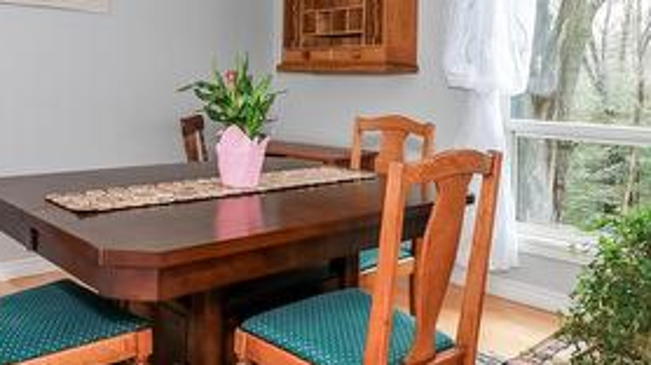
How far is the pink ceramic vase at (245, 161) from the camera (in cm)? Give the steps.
Opposite edges: (236, 125), (236, 188)
Actual size ≈ 21.4 cm
Size in the image = 188 − 125 = 63 px
Focal length ≈ 670 px
Depth = focal length × actual size / size in the image = 670 × 21.4 / 63 = 227.6 cm
